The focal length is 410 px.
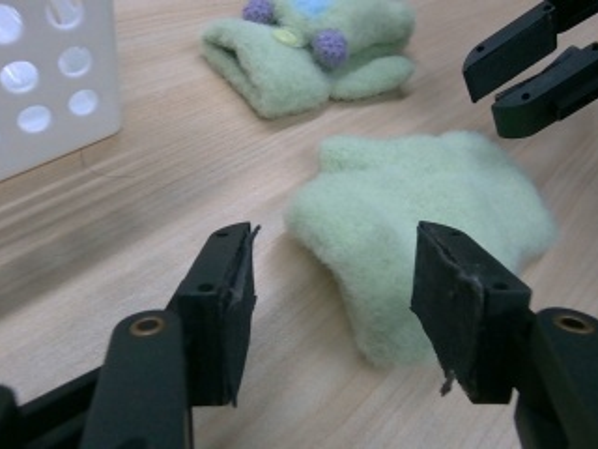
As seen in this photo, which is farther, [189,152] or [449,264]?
[189,152]

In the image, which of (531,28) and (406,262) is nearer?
(406,262)

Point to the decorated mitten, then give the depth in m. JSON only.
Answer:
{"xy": [311, 47], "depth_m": 0.188}

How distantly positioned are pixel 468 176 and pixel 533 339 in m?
0.099

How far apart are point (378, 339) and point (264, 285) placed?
0.044 meters

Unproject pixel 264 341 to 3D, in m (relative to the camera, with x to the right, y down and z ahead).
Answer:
(-0.011, 0.036, 0.124)

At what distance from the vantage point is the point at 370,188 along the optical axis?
0.128 meters

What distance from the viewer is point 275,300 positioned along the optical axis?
0.132 meters

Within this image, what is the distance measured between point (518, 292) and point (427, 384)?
79 mm

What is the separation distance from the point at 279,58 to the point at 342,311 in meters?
0.109

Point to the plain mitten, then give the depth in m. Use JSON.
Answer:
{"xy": [430, 201], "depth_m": 0.132}

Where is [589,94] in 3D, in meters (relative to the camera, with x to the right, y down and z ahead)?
(0.108, -0.048, 0.148)

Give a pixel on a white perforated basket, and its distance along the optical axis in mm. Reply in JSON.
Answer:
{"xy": [0, 85], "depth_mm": 105}

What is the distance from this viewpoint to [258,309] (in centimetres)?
12.9

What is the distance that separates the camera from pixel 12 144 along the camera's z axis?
0.396 feet

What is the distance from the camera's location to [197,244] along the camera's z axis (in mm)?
136

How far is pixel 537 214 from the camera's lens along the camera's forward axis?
161 mm

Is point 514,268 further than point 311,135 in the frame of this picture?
No

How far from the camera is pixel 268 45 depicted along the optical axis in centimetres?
17.5

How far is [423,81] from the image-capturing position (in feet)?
0.746
